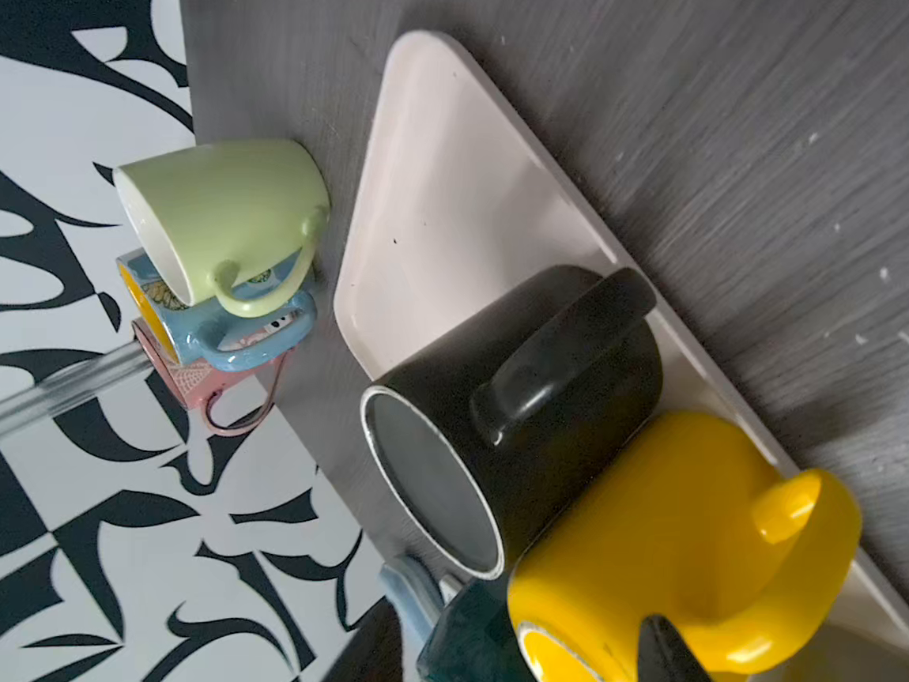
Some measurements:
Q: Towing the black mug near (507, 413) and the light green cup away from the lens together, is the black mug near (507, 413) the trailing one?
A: Yes
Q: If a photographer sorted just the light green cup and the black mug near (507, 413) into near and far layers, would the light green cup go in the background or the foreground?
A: The background
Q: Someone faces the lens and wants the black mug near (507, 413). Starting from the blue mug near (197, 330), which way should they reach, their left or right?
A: Left
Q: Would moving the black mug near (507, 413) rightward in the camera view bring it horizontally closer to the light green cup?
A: No
